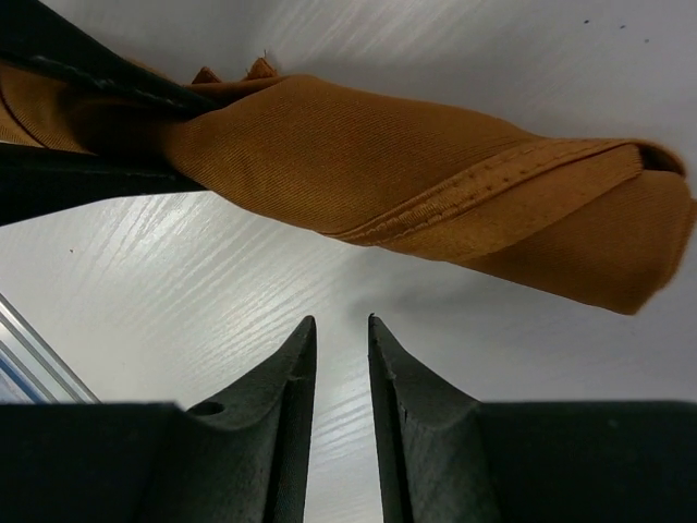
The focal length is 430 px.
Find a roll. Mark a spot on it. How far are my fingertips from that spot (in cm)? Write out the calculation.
Where the fingertips would meet: at (340, 322), depth ≈ 14.9 cm
Roll: at (380, 163), depth ≈ 10.9 cm
Ahead = object depth - fingertip depth = 10.9 - 14.9 = -4.0 cm
Right of the fingertips ≈ 1.1 cm
Down from the fingertips ≈ -4.6 cm
Distance = √(ahead² + right² + down²) = √((-4.0)² + 1.1² + (-4.6)²) = 6.2 cm
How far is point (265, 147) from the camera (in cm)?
11.5
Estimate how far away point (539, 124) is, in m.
0.112
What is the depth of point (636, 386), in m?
0.134
